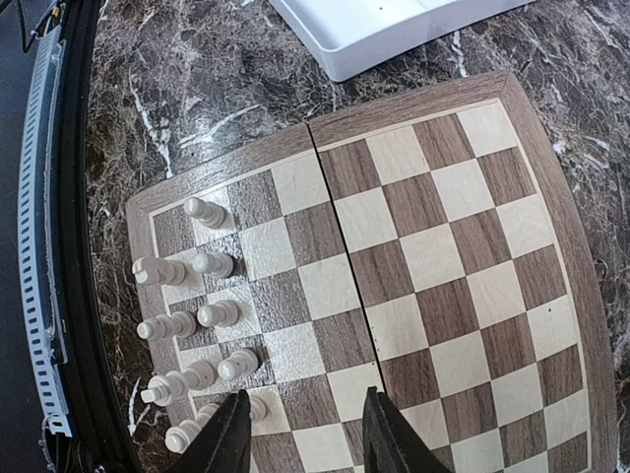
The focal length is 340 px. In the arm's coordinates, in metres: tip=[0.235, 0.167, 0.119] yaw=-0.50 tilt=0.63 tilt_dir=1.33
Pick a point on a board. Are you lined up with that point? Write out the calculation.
Board: pixel (404, 236)
Where the gripper would land, going straight down: (337, 357)
Gap right in the picture: about 0.037 m
Gap up in the picture: about 0.065 m
Picture right, in the arm's axes = (cos(yaw), sin(yaw)) = (cos(-0.50), sin(-0.50)) = (0.878, -0.479)
Picture up, in the arm's axes = (-sin(yaw), cos(yaw)) = (0.479, 0.878)
Move = gap right * picture right + gap up * picture up = 0.037 * (0.878, -0.479) + 0.065 * (0.479, 0.878) = (0.064, 0.039) m
Goal = tip + move = (0.235, 0.167) + (0.064, 0.039) = (0.299, 0.206) m
Length of the move = sqrt(0.064^2 + 0.039^2) = 0.075 m
Lined up (within 0.02 m)? 0.075 >= 0.02, so no
